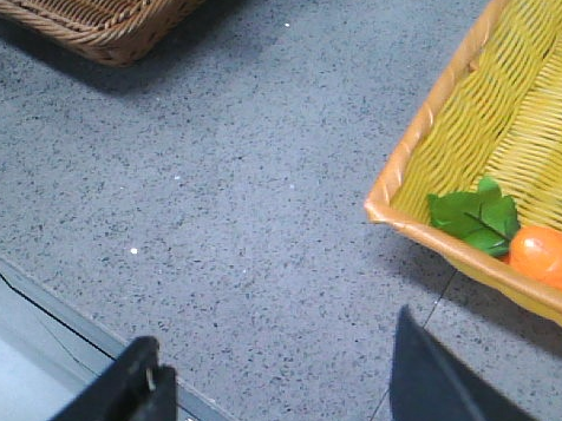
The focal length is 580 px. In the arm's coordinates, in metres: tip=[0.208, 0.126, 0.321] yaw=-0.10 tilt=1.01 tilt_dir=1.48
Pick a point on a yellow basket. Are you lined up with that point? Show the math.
Yellow basket: pixel (508, 147)
Where the gripper would land if it went straight down: below the picture
Error right in the picture ≈ 0.156 m
Error up in the picture ≈ 0.233 m
Picture right, in the arm's axes = (cos(yaw), sin(yaw)) = (cos(-0.10), sin(-0.10)) = (0.995, -0.100)
Picture up, in the arm's axes = (-sin(yaw), cos(yaw)) = (0.100, 0.995)
Move = error right * picture right + error up * picture up = 0.156 * (0.995, -0.100) + 0.233 * (0.100, 0.995) = (0.179, 0.216) m
New position = tip + move = (0.208, 0.126) + (0.179, 0.216) = (0.387, 0.342) m
Distance to move = sqrt(0.179^2 + 0.216^2) = 0.281 m
Lined up (within 0.02 m)? 0.281 >= 0.02, so no
